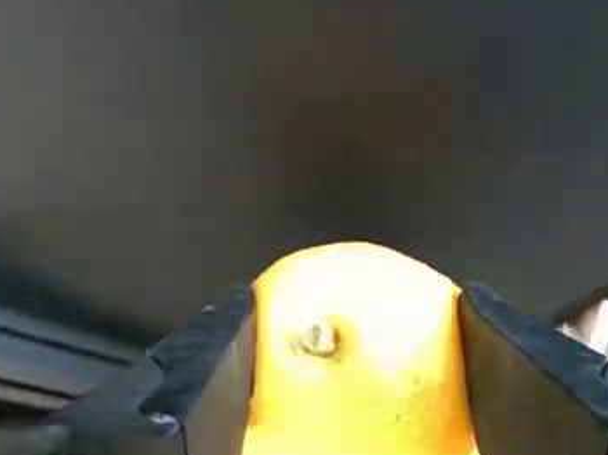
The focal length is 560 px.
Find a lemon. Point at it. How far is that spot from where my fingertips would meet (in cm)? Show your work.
Where the fingertips would meet: pixel (342, 314), depth ~ 11.0 cm
Lemon: pixel (360, 452), depth ~ 8.3 cm
Forward = object depth - fingertip depth = 8.3 - 11.0 = -2.7 cm
Right of the fingertips ~ 0.0 cm
Down from the fingertips ~ 1.6 cm
Straight-line distance = sqrt(forward**2 + right**2 + down**2) = sqrt((-2.7)**2 + 0.0**2 + 1.6**2) = 3.1 cm
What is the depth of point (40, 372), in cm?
17.4
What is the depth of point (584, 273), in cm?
20.5
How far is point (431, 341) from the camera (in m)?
0.087
